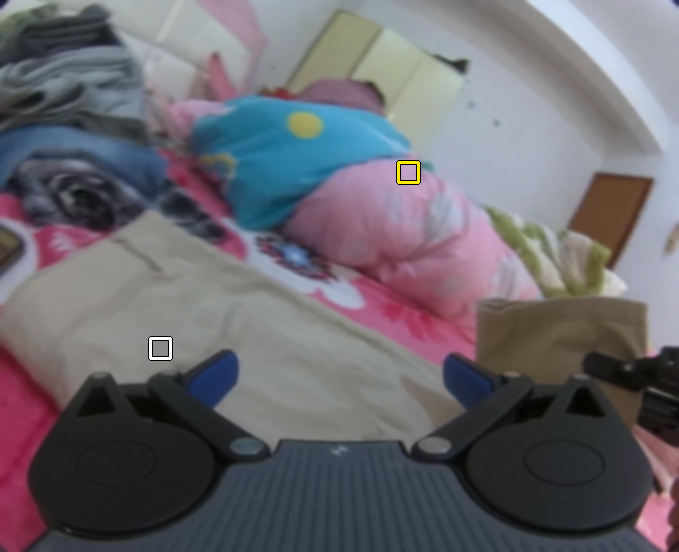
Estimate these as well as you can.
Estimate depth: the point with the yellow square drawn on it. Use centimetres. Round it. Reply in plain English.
That's 54 cm.
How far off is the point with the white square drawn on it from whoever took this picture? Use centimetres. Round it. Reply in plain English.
About 16 cm from the camera.
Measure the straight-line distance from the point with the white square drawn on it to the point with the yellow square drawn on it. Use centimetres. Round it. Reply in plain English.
I'd say 50 cm.
